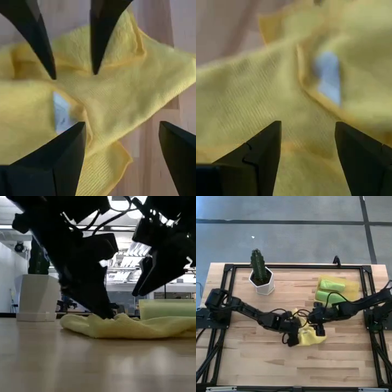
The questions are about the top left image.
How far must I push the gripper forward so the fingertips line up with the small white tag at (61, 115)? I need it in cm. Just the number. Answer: 4.7
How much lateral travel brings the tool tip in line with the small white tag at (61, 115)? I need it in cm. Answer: 5.2 left
